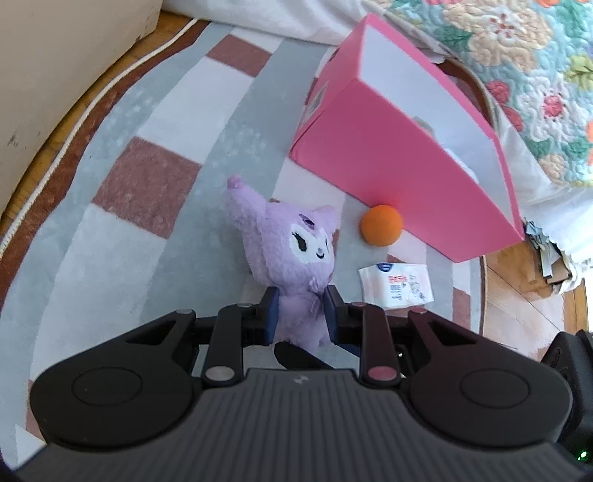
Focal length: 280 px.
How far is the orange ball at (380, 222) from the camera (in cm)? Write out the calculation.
True size ≈ 4.0 cm
Endpoints: (379, 205), (383, 246)
Size in pixels = √((383 − 379)² + (246 − 205)²) = 41 px
Depth = focal length × true size / size in pixels = 280 × 4.0 / 41 = 27.3 cm
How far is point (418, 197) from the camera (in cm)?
25.7
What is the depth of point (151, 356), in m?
0.062
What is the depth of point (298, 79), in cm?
31.4
